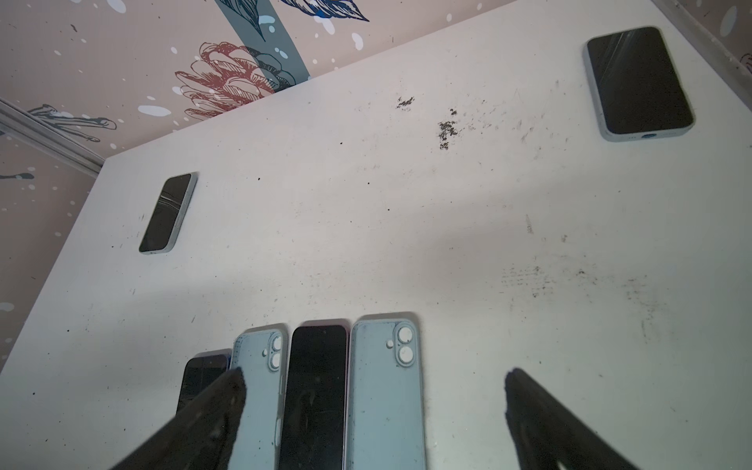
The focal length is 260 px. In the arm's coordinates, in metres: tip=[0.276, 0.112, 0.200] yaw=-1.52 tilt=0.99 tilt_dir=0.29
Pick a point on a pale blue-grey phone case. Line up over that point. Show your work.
Pale blue-grey phone case: pixel (385, 410)
Spot straight below the gripper: (441, 379)
Gap right in the image ≈ -0.057 m
Gap up in the image ≈ -0.025 m
Image right, in the arm's axes = (cos(yaw), sin(yaw)) = (cos(-1.52), sin(-1.52)) = (0.051, -0.999)
Image up, in the arm's axes = (-sin(yaw), cos(yaw)) = (0.999, 0.051)
Move = gap right * image right + gap up * image up = -0.057 * (0.051, -0.999) + (-0.025) * (0.999, 0.051) = (-0.028, 0.056) m
New position = tip + move = (0.276, 0.112) + (-0.028, 0.056) = (0.248, 0.168) m
Distance to move = sqrt((-0.028)^2 + 0.056^2) = 0.063 m
Lined up already (within 0.02 m)? 0.063 >= 0.02, so no
